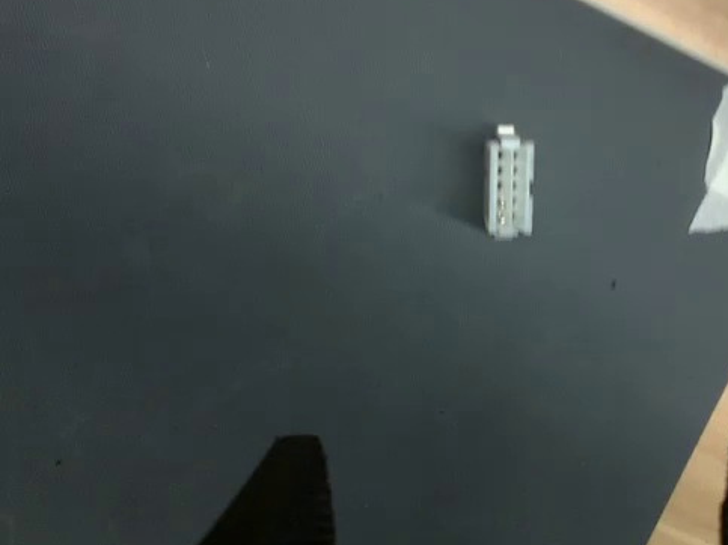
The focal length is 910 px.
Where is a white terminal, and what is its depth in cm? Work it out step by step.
Position in the image: (510, 184)
Opposite edges: (486, 181), (532, 181)
Size in pixels = 532 - 486 = 46 px
Actual size ≈ 1.3 cm
Depth = focal length * actual size / size in pixels = 910 * 1.3 / 46 = 25.7 cm
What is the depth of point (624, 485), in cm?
28.4
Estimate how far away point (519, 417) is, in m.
0.277
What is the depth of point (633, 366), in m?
0.279
